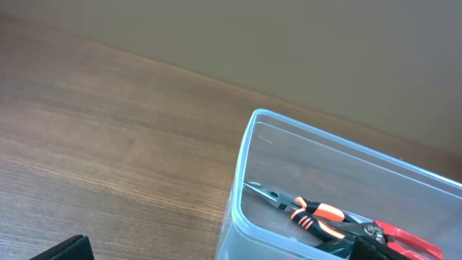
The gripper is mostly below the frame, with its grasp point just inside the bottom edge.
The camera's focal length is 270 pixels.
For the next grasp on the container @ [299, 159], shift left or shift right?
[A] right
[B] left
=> [A] right
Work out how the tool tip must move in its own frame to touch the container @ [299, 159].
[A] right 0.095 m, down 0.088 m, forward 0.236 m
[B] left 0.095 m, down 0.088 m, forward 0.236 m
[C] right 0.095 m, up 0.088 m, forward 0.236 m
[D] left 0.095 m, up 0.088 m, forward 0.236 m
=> [A] right 0.095 m, down 0.088 m, forward 0.236 m
